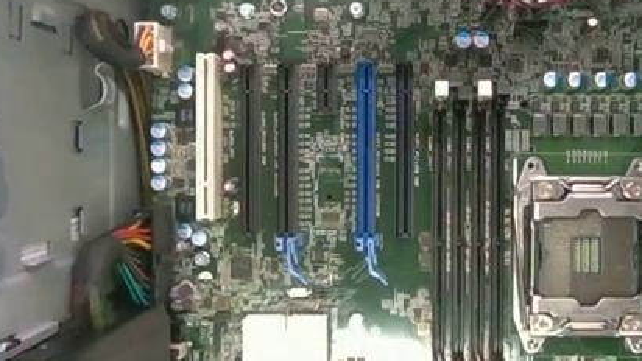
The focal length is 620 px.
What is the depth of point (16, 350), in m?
0.221
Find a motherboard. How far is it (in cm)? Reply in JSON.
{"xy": [466, 182], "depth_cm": 32.3}
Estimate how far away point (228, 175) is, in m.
0.326
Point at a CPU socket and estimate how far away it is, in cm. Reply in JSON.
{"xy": [586, 237], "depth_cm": 32.1}
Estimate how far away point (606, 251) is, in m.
0.321
